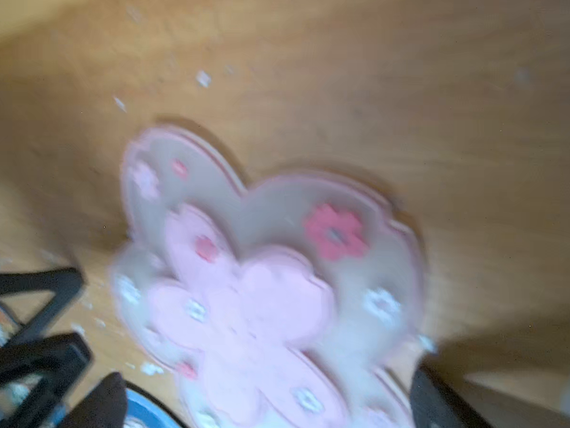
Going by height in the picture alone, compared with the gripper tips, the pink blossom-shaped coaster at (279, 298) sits higher.
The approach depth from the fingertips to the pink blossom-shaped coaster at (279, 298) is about 3 cm.
